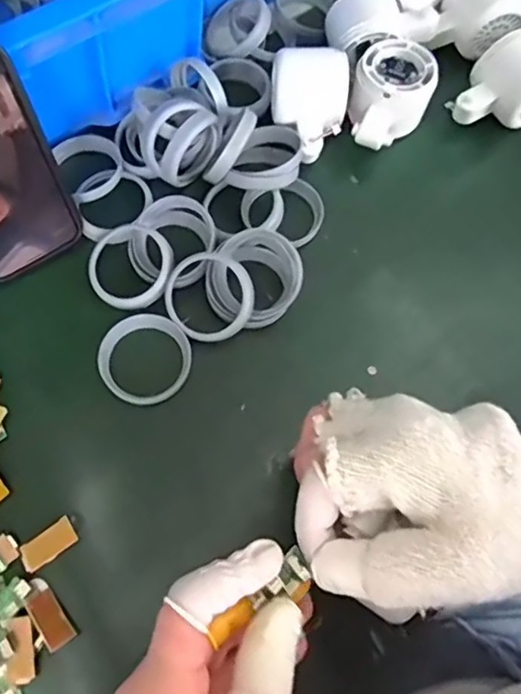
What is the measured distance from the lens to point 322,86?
444 millimetres

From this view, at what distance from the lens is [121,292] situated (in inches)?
16.42

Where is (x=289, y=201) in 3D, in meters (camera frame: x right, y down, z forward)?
(0.021, -0.110, 0.451)

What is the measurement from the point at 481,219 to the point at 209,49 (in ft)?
0.858

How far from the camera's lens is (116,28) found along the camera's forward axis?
15.34 inches

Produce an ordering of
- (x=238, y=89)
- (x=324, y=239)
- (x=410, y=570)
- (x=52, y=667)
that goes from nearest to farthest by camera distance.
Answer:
(x=410, y=570) → (x=52, y=667) → (x=324, y=239) → (x=238, y=89)

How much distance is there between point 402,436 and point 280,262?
0.187 metres

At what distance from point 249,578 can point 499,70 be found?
41.0 centimetres

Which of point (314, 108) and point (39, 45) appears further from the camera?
point (314, 108)

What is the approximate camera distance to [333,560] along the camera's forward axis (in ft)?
0.896

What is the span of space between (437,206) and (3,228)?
320 millimetres

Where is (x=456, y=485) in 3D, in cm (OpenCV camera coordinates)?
(7.9, 5.5, 26.1)

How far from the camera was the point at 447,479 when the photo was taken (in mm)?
261

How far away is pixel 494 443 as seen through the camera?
0.270 metres

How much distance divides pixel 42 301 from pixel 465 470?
0.293 m

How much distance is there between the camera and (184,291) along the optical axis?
1.346 ft

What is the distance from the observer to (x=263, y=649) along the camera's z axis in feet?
0.838

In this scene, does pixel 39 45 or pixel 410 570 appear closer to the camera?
pixel 410 570

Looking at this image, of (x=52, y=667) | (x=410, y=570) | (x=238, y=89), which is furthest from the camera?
(x=238, y=89)

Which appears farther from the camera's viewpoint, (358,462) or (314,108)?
(314,108)

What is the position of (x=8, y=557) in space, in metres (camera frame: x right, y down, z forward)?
(-0.143, 0.118, 0.343)

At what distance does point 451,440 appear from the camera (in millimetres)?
268

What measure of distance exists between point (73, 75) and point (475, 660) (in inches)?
19.28
